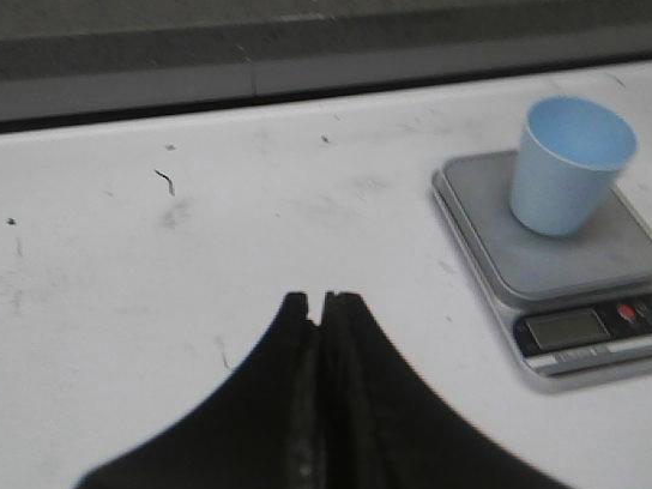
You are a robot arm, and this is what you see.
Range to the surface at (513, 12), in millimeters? About 570 millimeters.
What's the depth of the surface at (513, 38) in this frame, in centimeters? About 61.1 centimeters.
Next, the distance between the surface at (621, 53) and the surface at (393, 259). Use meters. About 0.421 meters.
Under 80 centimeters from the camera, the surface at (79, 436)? Yes.
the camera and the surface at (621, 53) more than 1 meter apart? No.
